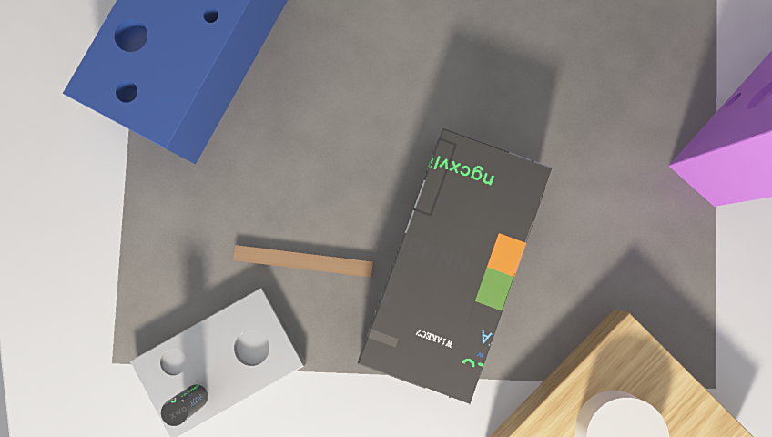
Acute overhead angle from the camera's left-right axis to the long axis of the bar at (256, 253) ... 7°
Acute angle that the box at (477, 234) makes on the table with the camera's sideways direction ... 70°
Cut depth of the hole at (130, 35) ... 9 millimeters
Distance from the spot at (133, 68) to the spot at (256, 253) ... 119 millimeters
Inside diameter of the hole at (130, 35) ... 17 millimeters
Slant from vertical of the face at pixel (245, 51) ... 0°
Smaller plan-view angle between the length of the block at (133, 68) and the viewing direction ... 24°
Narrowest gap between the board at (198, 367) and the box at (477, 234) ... 31 millimeters
